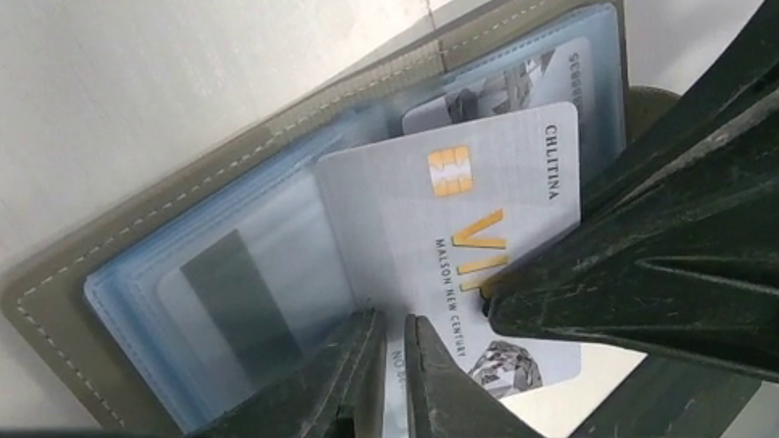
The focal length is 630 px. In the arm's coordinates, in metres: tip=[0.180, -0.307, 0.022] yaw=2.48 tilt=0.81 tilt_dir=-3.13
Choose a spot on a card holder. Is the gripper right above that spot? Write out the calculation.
Card holder: at (57, 298)
Spot straight below the gripper: (381, 315)
Offset right in the picture ≈ -0.065 m
Offset up in the picture ≈ 0.022 m
Picture right, in the arm's axes = (cos(yaw), sin(yaw)) = (cos(2.48), sin(2.48)) = (-0.789, 0.614)
Picture up, in the arm's axes = (-sin(yaw), cos(yaw)) = (-0.614, -0.789)
Move = offset right · picture right + offset up · picture up = -0.065 · (-0.789, 0.614) + 0.022 · (-0.614, -0.789) = (0.038, -0.057) m
Target = tip + move = (0.180, -0.307) + (0.038, -0.057) = (0.218, -0.364) m
Length of the move = √(0.038² + (-0.057)²) = 0.069 m
Lined up (within 0.02 m)? 0.069 ≥ 0.02, so no
